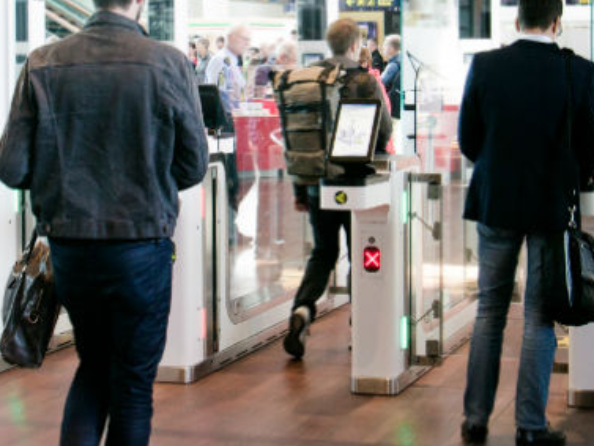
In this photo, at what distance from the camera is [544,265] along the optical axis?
453 centimetres

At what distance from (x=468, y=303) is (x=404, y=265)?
1.41 m

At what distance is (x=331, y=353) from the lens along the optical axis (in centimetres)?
643

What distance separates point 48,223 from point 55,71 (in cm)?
35

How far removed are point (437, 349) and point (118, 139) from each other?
10.2ft

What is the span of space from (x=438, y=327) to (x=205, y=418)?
138cm

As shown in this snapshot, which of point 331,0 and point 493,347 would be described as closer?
point 493,347

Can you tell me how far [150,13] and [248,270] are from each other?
1.34 metres

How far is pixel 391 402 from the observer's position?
212 inches

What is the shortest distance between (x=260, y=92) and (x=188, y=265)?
22.3 ft

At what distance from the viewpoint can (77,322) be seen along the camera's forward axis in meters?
3.23

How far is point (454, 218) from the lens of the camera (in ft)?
20.7

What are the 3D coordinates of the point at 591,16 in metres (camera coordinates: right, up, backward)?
(1.14, 0.80, -5.36)

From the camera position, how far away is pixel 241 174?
662cm

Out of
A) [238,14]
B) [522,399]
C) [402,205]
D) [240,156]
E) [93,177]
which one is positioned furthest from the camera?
[238,14]

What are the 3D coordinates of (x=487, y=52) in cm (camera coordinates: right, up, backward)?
(64, 57, -460)

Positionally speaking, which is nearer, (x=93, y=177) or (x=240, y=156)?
(x=93, y=177)

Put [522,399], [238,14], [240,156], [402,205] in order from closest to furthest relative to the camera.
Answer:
[522,399], [402,205], [240,156], [238,14]

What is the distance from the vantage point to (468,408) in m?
4.75

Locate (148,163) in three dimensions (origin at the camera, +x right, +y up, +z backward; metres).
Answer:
(-0.34, 0.14, -3.15)

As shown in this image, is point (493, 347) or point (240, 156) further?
point (240, 156)

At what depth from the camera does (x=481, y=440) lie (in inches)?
186

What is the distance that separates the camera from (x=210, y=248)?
601 cm
